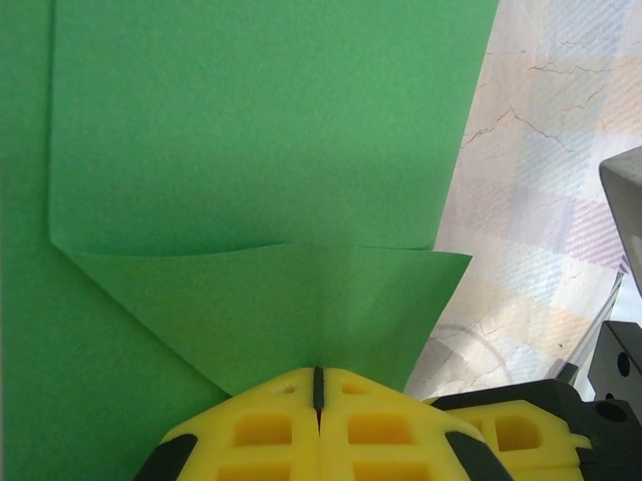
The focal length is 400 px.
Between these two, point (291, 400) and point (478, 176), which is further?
point (478, 176)

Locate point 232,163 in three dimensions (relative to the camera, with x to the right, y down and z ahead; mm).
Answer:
(-13, -13, 63)

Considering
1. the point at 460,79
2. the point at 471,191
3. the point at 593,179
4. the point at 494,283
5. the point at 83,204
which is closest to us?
the point at 83,204

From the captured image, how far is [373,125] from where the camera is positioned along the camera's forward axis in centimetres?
8.5

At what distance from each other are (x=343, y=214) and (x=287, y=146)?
0.022 meters

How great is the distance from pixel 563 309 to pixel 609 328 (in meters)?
0.205

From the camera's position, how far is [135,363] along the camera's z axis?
0.062 meters

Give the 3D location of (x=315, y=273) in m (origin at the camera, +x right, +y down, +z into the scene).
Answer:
(0.000, 0.007, 0.084)

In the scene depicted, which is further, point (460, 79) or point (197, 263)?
point (460, 79)

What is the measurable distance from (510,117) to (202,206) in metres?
0.116

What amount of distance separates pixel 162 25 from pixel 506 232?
150 millimetres

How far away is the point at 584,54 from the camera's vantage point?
0.552ft

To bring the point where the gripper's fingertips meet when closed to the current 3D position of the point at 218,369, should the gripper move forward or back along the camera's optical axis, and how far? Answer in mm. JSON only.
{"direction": "back", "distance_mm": 20}

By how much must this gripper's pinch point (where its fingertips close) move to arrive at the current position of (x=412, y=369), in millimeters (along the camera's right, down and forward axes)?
(30, 5, 32)

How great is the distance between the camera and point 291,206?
0.246 ft

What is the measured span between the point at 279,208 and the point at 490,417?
82mm

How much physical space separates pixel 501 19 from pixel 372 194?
6.9 cm

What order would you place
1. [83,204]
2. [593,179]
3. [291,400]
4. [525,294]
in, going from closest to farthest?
1. [83,204]
2. [291,400]
3. [525,294]
4. [593,179]

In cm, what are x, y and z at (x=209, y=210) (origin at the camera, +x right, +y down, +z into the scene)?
(-1.7, -0.5, 6.3)

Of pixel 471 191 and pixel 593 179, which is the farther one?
pixel 593 179

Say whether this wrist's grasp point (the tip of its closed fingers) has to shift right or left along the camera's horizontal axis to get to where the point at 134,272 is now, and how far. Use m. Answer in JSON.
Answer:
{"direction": "left", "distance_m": 0.027}

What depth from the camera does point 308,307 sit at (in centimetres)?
8.6

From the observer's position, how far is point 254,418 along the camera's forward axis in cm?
7.0

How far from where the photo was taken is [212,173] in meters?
0.061

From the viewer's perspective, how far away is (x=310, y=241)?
0.266 feet

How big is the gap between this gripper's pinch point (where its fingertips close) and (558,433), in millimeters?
59

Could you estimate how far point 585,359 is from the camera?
42.7 centimetres
